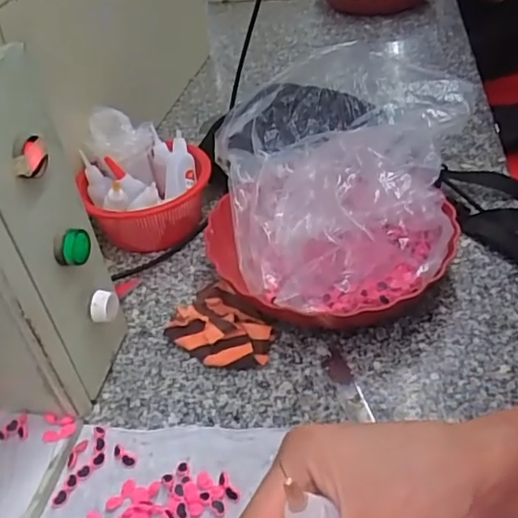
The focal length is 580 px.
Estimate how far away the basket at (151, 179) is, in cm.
64.9
